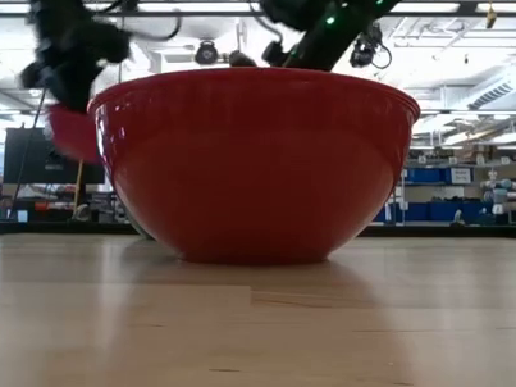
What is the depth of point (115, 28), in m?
0.44
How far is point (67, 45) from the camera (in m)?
0.43
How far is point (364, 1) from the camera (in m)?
0.51
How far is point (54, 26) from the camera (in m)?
0.47
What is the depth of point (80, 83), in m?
0.49
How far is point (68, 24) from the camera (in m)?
0.47
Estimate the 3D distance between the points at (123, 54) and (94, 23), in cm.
10.9
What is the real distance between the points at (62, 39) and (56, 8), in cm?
6.5
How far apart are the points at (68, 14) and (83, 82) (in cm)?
7.6
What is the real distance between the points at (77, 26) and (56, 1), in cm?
8.3
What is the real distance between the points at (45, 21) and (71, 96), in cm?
8.7
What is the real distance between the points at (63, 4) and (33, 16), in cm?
3.7
